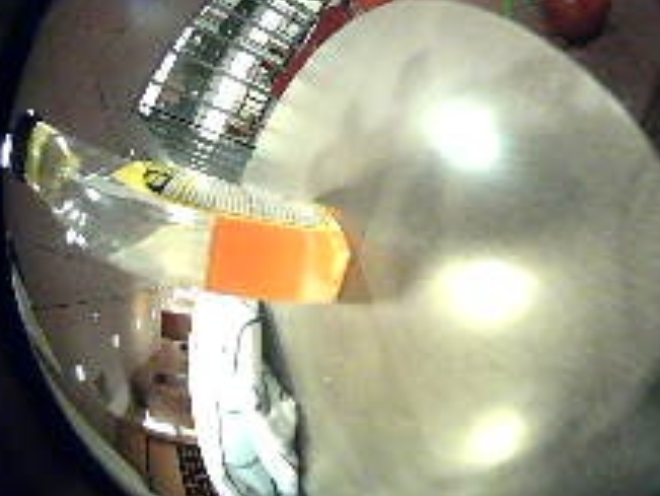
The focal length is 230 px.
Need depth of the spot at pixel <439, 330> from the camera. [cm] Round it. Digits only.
6
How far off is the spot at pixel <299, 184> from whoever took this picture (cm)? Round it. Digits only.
20
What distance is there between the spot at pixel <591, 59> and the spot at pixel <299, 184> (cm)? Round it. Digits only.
118
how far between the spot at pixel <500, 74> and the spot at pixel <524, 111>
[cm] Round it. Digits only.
2
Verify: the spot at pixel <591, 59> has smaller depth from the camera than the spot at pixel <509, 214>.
No
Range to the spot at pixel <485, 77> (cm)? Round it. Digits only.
5
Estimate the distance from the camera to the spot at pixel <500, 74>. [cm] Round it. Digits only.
5
